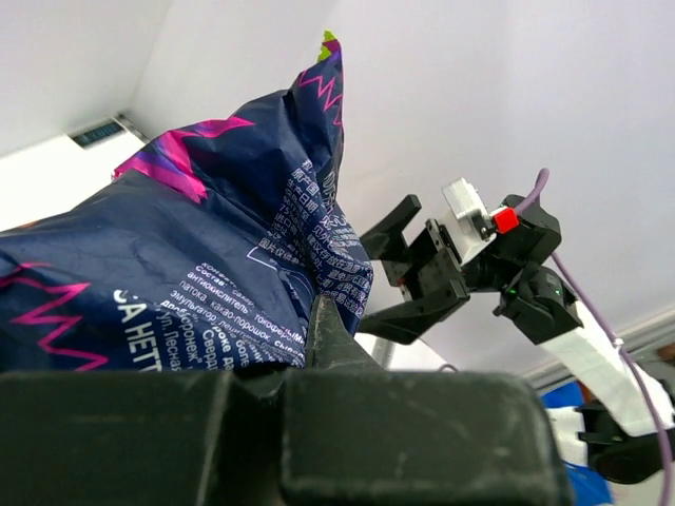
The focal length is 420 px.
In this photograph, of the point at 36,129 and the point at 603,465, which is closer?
the point at 603,465

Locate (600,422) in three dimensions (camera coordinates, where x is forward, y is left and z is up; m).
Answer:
(0.544, -0.360, -0.220)

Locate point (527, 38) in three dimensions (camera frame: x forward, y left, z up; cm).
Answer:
(58.8, -28.5, 31.4)

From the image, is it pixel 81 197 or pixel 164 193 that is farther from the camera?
pixel 81 197

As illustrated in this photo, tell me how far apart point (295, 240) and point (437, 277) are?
303 mm

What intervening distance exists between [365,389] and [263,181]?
4.79 inches

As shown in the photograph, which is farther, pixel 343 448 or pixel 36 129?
pixel 36 129

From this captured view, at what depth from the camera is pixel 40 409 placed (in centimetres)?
3.2

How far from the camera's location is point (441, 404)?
3.2 cm

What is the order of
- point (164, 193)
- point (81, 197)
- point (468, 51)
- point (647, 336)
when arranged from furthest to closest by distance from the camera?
point (647, 336) > point (81, 197) > point (468, 51) > point (164, 193)

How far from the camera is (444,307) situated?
394 mm

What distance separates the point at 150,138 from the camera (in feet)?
2.792

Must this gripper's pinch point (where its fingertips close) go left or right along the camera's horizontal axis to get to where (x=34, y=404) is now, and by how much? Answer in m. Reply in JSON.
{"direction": "left", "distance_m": 0.018}

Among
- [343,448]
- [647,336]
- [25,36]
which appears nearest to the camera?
[343,448]

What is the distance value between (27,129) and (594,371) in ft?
2.837

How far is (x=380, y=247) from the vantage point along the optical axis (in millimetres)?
482

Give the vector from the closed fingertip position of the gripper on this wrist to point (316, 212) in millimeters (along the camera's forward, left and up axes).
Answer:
(-5, -1, 32)

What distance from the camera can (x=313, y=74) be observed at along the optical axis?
0.478 ft

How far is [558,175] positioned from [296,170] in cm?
67.1

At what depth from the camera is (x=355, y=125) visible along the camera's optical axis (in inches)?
29.01

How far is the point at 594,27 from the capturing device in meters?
0.558

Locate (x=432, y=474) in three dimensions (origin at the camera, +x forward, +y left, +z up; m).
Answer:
(0.029, -0.007, -0.016)

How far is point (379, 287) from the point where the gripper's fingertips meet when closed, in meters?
0.780

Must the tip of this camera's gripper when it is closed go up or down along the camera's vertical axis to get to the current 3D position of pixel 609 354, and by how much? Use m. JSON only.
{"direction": "down", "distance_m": 0.096}

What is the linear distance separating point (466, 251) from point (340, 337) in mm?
332

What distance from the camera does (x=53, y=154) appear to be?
26.82 inches

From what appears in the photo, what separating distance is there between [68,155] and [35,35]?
0.211 m
